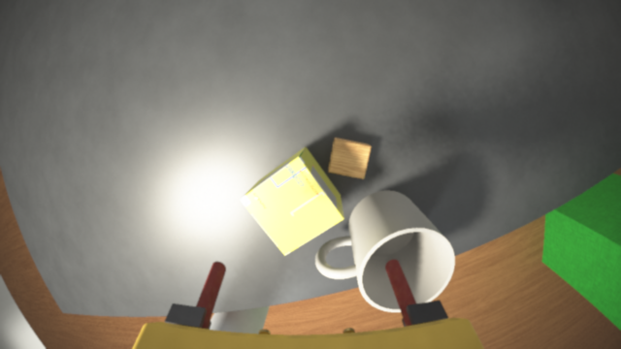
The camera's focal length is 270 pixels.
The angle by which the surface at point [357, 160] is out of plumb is 90°.
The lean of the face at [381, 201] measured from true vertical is 0°.
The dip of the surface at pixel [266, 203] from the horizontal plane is 0°.
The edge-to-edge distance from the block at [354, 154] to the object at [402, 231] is 1.0 in.
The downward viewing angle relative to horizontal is 77°.
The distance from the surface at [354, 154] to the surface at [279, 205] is 3.6 in.
